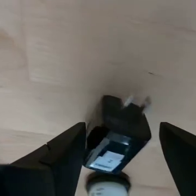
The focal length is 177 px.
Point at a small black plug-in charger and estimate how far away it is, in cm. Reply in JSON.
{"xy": [118, 133], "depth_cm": 9.5}
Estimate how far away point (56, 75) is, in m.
0.109
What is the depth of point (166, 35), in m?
0.093
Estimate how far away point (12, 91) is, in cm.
11.7
